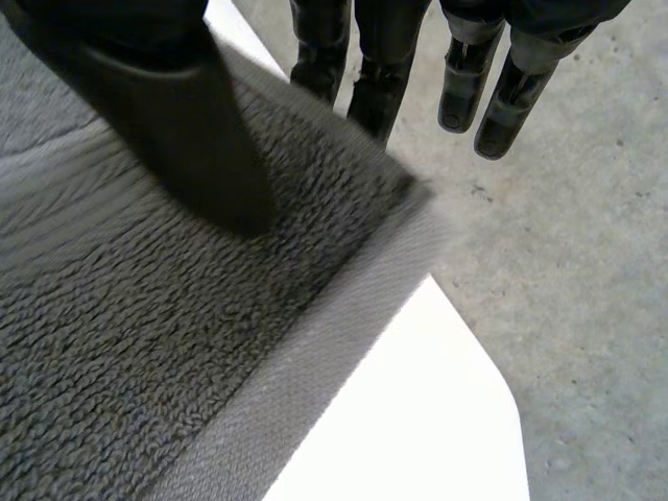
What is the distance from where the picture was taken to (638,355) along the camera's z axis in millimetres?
460

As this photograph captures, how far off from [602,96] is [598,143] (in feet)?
0.157

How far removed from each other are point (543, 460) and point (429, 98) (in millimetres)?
477

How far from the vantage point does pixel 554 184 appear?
1.501 ft

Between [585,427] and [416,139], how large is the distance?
0.405 m

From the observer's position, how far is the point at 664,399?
0.458 meters

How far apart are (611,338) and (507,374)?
12.3 centimetres

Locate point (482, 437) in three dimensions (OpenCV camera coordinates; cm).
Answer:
(13.4, 16.8, 35.9)

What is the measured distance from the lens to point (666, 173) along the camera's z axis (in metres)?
0.419

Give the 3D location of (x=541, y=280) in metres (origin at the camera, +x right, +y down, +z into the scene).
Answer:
(0.248, 0.039, 0.482)

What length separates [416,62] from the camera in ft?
1.574

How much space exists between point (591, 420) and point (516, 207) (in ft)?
0.899

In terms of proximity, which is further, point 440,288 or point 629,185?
point 440,288

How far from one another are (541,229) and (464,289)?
11.4cm

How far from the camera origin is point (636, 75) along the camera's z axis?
1.352 feet

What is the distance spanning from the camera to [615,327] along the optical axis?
1.519 feet

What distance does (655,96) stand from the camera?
410 mm

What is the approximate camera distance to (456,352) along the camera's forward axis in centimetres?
43.1

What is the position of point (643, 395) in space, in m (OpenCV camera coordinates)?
(0.358, 0.169, 0.466)
